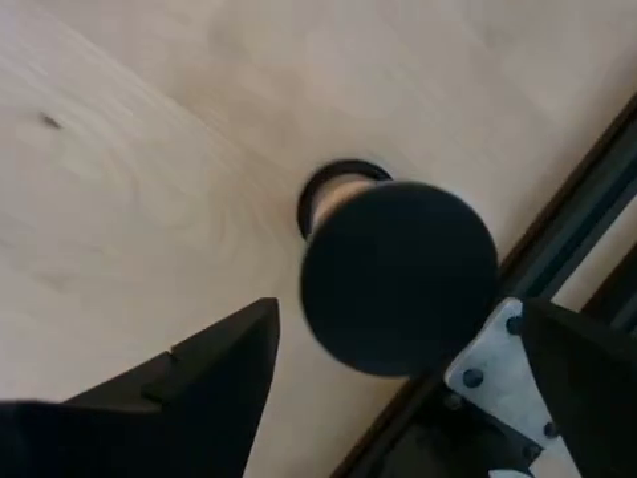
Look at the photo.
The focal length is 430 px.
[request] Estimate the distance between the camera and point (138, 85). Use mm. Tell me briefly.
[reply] 169 millimeters or so.
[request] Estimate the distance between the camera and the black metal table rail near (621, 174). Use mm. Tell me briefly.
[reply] 175 millimeters or so.
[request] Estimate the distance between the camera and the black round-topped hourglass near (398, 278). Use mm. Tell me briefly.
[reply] 96 millimeters or so.
